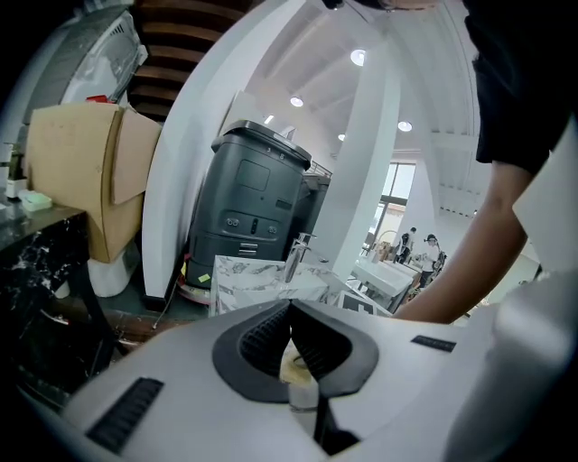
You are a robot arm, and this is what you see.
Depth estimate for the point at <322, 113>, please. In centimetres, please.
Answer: 428.6 cm.
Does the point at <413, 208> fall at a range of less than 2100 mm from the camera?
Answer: No.
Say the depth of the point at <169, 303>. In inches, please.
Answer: 21.0 in.
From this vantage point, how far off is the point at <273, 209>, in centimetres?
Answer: 74.3 cm.
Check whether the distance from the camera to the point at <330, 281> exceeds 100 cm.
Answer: No.
